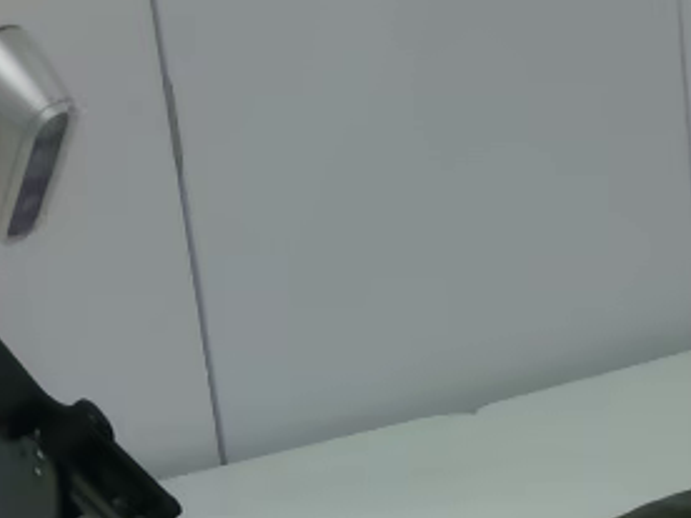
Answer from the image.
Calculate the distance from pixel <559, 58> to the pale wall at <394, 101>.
13.1cm.

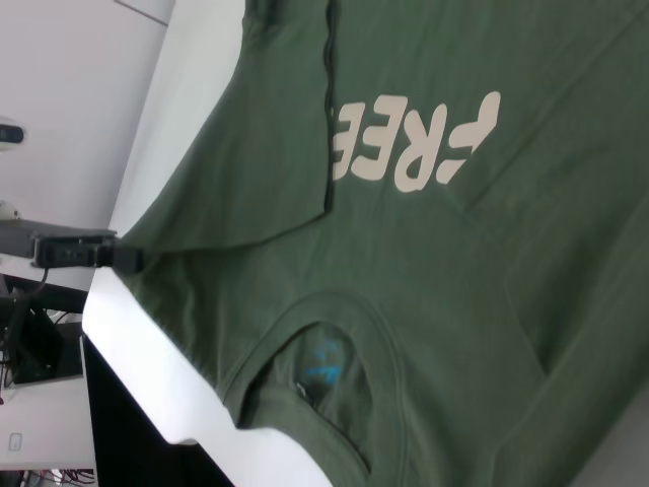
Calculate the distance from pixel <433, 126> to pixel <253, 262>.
20.0cm.

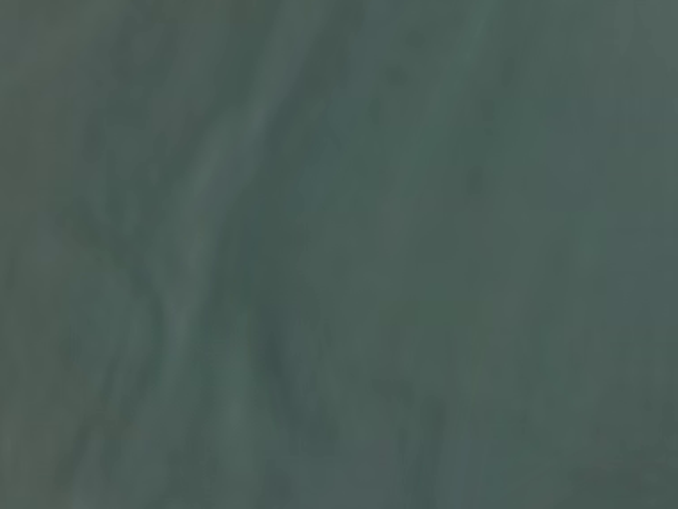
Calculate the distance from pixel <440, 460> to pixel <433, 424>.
1.0cm.

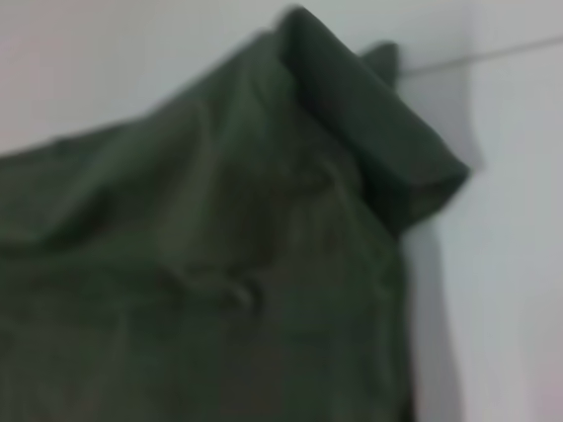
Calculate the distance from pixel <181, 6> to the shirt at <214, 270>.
23.7cm.

